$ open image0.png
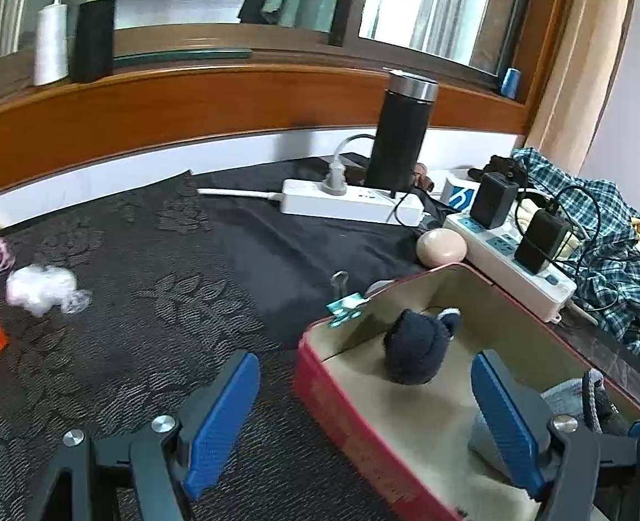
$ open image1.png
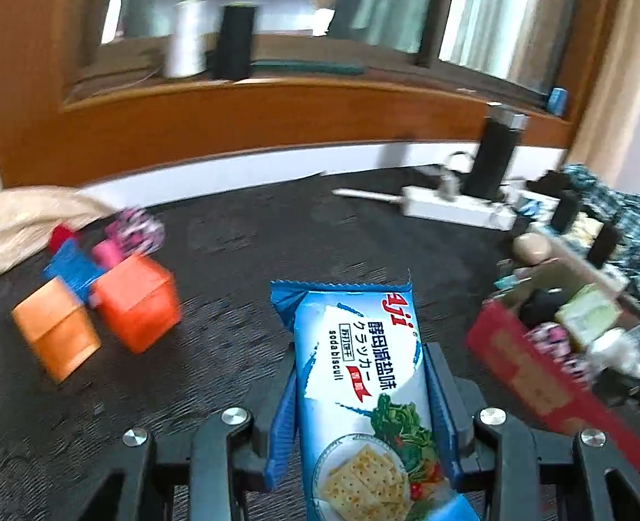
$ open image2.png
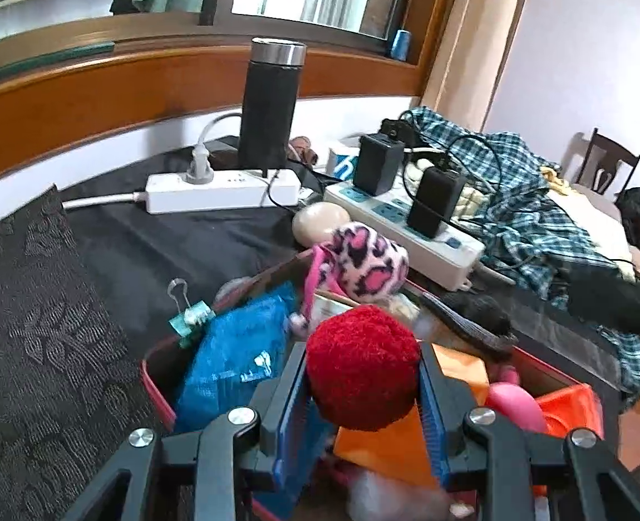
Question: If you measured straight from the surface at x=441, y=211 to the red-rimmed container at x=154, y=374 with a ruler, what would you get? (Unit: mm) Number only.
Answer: 286

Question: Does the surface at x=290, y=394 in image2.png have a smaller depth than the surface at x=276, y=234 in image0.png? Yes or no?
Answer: Yes.

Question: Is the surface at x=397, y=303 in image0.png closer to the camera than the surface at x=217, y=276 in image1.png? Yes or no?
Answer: Yes.

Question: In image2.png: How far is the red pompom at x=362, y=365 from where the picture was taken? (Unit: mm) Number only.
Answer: 98

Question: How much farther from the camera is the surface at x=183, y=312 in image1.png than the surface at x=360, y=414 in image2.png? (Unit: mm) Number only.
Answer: 205

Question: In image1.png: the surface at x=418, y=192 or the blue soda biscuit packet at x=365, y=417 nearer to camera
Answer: blue soda biscuit packet at x=365, y=417

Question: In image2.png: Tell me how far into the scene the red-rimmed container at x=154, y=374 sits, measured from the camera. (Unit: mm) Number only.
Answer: 160

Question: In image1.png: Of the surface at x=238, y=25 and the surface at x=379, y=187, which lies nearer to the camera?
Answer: surface at x=238, y=25

